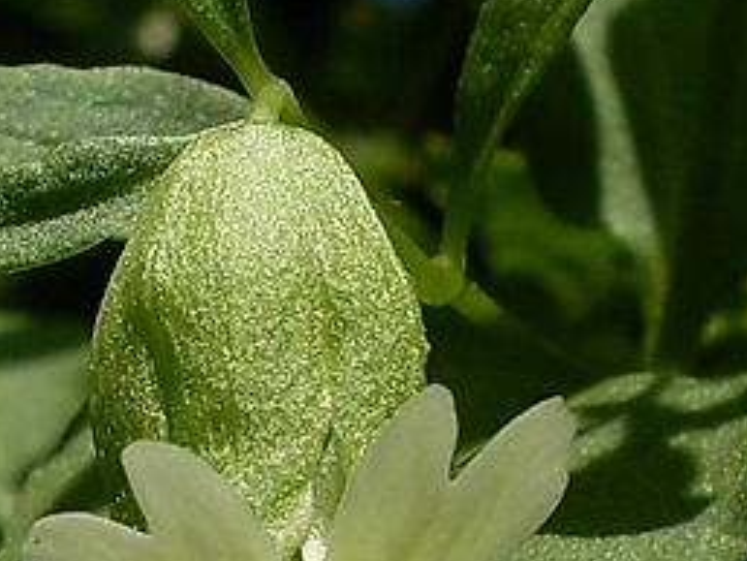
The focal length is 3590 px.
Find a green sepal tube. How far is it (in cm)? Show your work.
Location: (260, 324)
Endpoints: (260, 120), (283, 550)
Span in pixels = sqrt((283 - 260)**2 + (550 - 120)**2) = 431 px
Actual span ~ 1.1 cm
Distance = focal length * actual span / span in pixels = 3590 * 1.1 / 431 = 9.2 cm
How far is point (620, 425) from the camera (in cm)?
9.9
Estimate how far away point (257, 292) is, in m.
0.093
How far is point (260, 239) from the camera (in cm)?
9.2
